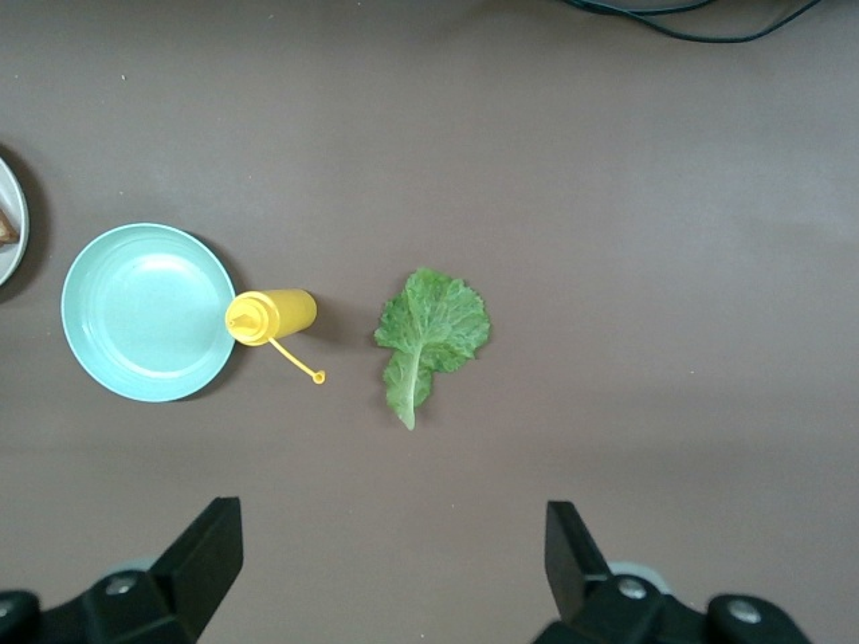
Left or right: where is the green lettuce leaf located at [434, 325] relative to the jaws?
right
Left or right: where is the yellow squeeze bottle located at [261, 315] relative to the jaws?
left
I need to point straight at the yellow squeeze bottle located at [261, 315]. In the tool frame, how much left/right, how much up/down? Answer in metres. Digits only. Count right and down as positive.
(-0.132, -0.034)
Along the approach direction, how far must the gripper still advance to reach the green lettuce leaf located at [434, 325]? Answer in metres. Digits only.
0.412
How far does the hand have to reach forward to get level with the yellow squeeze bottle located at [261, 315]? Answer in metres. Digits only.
0.284
